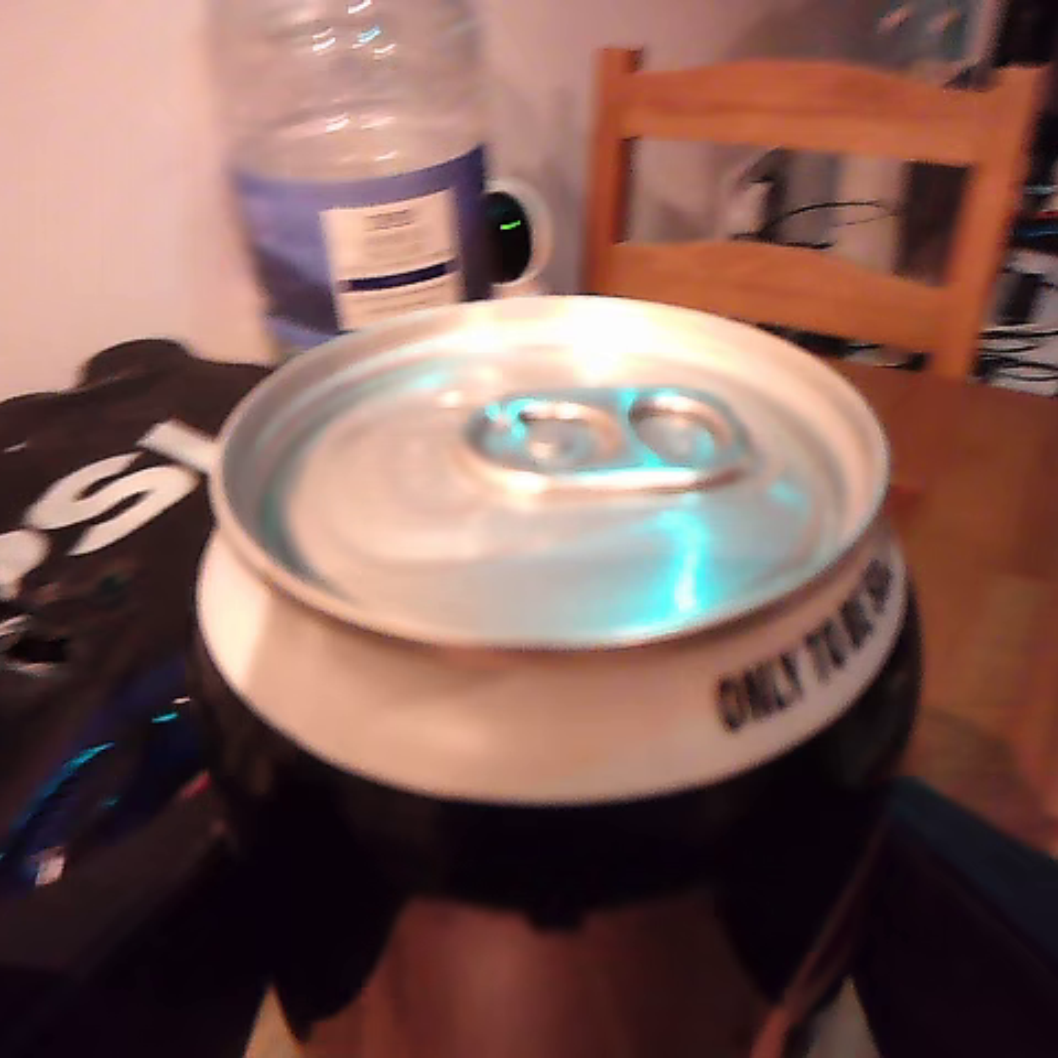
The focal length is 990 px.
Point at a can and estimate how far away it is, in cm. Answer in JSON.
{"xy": [558, 693], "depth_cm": 6.3}
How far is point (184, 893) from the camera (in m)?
0.09
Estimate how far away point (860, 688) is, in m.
0.07
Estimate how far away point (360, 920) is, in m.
0.07
